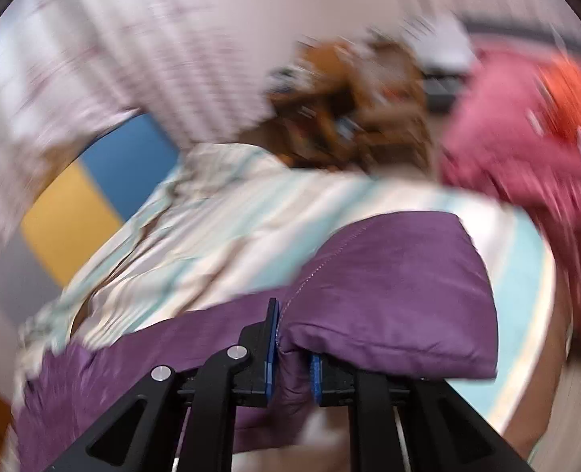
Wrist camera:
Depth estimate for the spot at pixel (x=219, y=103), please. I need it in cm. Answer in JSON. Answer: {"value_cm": 114.1}
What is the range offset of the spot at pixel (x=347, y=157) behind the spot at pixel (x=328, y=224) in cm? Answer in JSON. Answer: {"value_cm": 109.4}
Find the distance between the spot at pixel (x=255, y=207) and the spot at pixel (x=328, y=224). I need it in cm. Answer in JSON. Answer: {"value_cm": 15.7}
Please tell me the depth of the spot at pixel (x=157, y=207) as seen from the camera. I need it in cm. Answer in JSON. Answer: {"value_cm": 86.9}
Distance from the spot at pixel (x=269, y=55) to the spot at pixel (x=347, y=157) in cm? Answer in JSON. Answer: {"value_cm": 99.0}
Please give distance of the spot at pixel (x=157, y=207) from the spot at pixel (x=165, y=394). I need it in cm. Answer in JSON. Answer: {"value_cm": 96.6}
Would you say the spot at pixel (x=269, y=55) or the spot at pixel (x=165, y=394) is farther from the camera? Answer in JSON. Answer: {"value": "spot at pixel (x=269, y=55)"}
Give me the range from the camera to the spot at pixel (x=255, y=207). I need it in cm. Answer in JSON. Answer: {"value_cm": 41.7}
